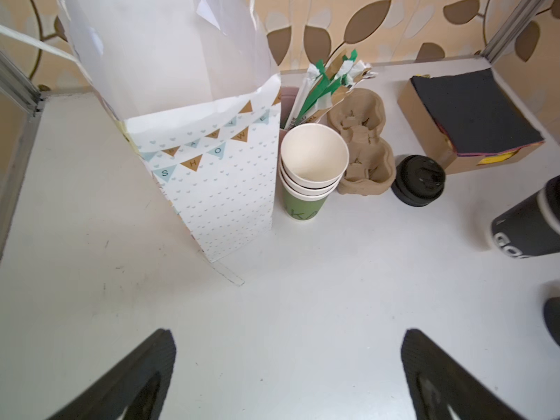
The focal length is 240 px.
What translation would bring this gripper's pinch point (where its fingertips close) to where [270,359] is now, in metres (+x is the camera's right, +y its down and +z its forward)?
(-0.017, 0.142, 0.229)

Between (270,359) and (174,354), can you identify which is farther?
(270,359)

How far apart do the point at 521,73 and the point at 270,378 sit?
939 mm

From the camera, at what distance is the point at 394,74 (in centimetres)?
59.5

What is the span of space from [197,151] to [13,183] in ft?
1.61

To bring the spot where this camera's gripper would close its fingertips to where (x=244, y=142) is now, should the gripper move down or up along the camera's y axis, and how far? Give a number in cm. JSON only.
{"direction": "up", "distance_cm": 10.6}

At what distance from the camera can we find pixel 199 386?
1.014ft

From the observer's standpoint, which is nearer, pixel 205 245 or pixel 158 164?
pixel 158 164

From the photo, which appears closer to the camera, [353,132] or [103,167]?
[353,132]

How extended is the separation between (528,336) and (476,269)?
108 mm

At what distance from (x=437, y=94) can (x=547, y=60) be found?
37.8cm

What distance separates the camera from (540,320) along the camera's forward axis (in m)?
0.35

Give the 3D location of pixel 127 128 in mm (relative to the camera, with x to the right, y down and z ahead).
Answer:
(-90, -46, 144)

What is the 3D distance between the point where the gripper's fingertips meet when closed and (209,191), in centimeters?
17.1

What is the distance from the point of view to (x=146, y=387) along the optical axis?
0.266 feet

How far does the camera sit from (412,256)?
0.39 m

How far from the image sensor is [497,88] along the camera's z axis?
1.621ft

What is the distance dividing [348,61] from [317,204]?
17.0 cm

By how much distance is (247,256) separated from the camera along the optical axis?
38.2 cm

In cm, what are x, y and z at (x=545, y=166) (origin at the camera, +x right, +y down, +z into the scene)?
(57.8, -9.0, 48.4)

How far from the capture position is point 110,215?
40.5 cm

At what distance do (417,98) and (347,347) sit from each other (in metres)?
0.47

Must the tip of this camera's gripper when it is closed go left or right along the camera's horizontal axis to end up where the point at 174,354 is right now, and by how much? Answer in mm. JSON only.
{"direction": "left", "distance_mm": 47}

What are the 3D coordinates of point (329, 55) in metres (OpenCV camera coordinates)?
(0.128, -0.369, 0.595)

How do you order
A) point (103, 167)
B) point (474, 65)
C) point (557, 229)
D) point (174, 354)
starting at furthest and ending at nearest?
point (474, 65) → point (103, 167) → point (557, 229) → point (174, 354)

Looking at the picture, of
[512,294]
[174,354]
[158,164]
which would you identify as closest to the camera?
[174,354]

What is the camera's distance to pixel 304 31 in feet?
1.77
